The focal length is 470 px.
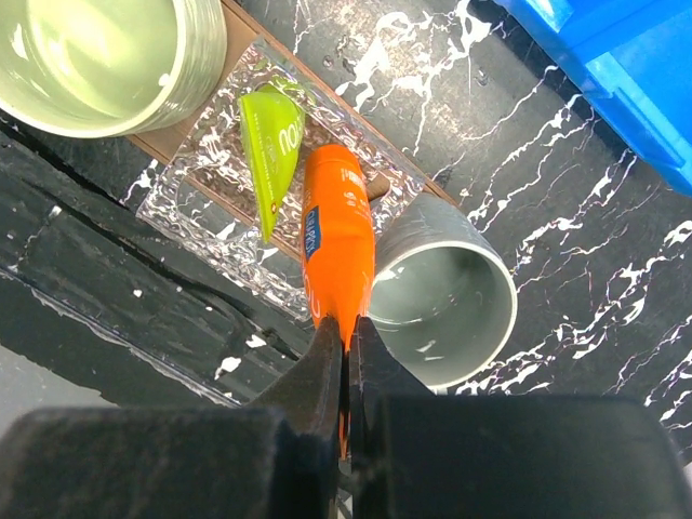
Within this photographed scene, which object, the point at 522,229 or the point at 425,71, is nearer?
the point at 425,71

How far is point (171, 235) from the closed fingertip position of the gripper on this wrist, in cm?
11.4

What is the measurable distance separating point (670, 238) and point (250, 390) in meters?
0.372

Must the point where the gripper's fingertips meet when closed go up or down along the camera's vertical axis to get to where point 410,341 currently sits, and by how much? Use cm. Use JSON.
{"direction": "down", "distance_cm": 3.5}

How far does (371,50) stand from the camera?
0.301 metres

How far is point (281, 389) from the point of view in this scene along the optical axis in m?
0.087

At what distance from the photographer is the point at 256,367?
38.7 cm

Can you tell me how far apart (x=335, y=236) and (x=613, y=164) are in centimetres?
28.5

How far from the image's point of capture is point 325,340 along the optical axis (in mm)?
117

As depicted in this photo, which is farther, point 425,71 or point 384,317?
point 384,317

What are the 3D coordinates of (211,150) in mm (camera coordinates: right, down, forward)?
(-60, -48, 210)

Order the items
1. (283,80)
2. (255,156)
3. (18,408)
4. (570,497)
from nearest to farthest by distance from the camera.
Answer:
(570,497), (255,156), (283,80), (18,408)

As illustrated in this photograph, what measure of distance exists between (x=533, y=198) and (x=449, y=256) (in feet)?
0.276

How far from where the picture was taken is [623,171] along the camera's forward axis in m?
0.353

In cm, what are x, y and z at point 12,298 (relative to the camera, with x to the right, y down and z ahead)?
(-23.9, 2.8, 33.7)

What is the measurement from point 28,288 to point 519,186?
0.363 meters

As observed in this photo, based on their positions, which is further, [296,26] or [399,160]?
[296,26]

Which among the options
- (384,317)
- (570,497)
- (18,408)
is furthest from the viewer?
(18,408)

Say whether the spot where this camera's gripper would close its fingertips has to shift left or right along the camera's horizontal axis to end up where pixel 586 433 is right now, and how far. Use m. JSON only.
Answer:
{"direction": "right", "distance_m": 0.022}

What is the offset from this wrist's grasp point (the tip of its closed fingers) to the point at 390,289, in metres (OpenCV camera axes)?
(0.038, 0.003, 0.197)

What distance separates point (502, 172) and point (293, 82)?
19.6 centimetres

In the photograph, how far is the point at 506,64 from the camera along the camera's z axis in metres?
0.314

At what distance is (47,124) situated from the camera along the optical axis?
0.630 ft

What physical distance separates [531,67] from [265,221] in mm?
251

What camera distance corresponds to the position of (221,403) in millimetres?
388

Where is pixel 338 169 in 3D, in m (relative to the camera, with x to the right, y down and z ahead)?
(-0.003, -0.038, 0.200)

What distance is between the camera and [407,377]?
0.092 m
